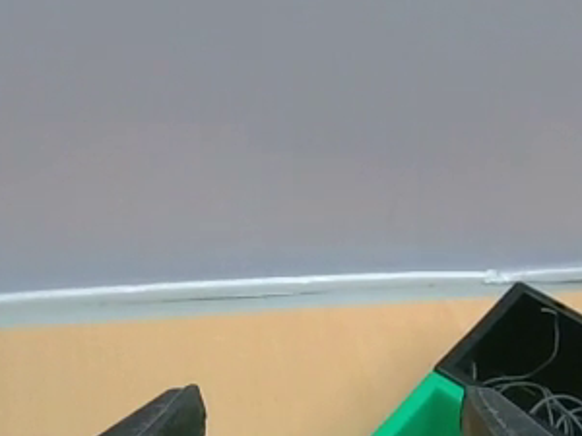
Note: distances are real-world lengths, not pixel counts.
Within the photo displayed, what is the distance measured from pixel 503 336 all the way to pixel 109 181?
0.286m

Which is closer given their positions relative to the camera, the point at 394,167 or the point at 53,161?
the point at 53,161

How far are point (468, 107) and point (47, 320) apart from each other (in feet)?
1.111

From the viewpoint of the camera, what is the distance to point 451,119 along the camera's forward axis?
1.843 ft

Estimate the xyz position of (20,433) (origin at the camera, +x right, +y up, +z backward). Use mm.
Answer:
(-164, -131, -463)

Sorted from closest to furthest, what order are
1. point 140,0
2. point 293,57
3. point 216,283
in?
point 140,0, point 293,57, point 216,283

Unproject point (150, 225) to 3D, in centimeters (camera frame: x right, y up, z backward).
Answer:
(-10.0, -0.7, -56.3)

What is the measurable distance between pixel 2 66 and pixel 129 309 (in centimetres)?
18.8

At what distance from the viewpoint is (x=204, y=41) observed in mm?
490

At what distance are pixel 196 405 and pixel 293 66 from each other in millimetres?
394

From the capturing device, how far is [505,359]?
0.511 meters

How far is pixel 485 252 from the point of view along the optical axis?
65.1 cm

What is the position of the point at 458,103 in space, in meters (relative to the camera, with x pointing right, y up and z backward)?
(0.122, 0.082, -0.555)

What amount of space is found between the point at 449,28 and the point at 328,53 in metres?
0.083

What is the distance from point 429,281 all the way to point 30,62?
1.144ft

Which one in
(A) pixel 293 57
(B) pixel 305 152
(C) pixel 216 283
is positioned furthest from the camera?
(C) pixel 216 283

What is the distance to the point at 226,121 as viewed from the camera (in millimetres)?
526

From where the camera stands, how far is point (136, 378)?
0.509 m

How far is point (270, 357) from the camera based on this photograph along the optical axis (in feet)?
1.773

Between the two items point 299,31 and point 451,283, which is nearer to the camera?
point 299,31

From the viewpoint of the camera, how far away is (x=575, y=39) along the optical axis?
542 mm

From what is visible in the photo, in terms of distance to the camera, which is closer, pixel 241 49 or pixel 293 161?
pixel 241 49

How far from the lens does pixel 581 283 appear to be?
660 millimetres
